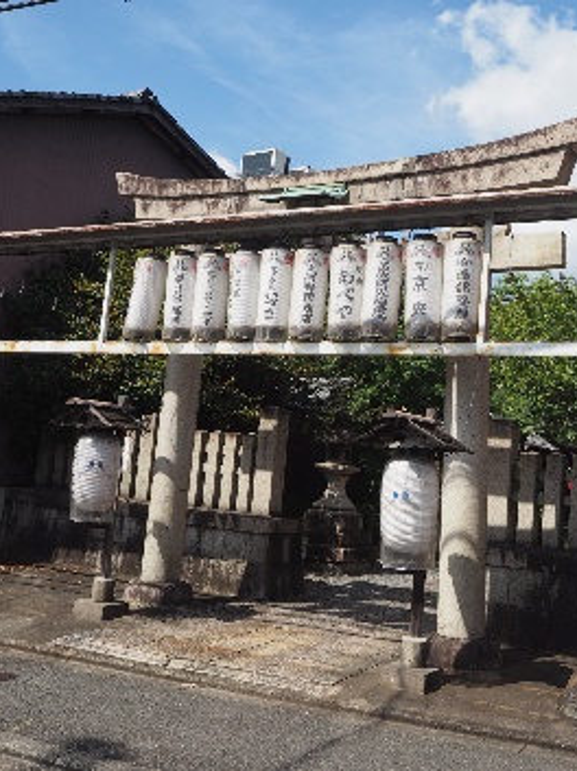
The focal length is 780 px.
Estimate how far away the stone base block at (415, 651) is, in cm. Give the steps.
Edge pixels: (414, 636), (414, 668)
Real span ≈ 31.8 cm
Apparent span = 668 − 636 = 32 px
Distance from the camera = focal length × real span ÷ apparent span = 780 × 31.8 ÷ 32 = 775.1 cm
